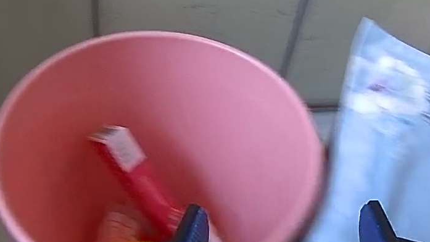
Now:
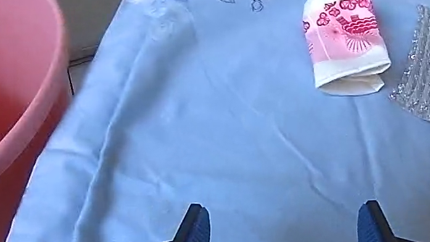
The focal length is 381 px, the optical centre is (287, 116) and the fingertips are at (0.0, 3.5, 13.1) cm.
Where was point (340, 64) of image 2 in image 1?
out of view
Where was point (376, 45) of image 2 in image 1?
out of view
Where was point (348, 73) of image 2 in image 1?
out of view
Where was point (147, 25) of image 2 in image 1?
[381, 141]
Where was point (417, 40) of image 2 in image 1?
out of view
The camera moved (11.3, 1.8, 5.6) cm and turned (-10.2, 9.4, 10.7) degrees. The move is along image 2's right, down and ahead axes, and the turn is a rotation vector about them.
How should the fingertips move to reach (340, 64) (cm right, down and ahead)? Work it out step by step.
Same point in image 1: out of view, so can't triangulate
Estimated depth ≈ 23.0 cm
Right of the camera = (x - centre x) * depth / focal length = (340 - 287) * 23.0 / 381 = 3.2 cm
Down from the camera = (y - centre y) * depth / focal length = (64 - 116) * 23.0 / 381 = -3.1 cm
From the fingertips = (right, down, depth) - fingertips = (3.2, -3.1, 23.0) - (0.0, 3.5, 13.1) = (3.2, -6.6, 9.9) cm
Between the fingers? no
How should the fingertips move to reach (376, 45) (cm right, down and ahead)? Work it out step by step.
Same point in image 1: out of view, so can't triangulate
Estimated depth ≈ 23.3 cm
Right of the camera ≈ 5.6 cm
Down from the camera ≈ -4.5 cm
From the fingertips = (right, down, depth) - fingertips = (5.6, -4.5, 23.3) - (0.0, 3.5, 13.1) = (5.6, -8.0, 10.2) cm
Between the fingers? no
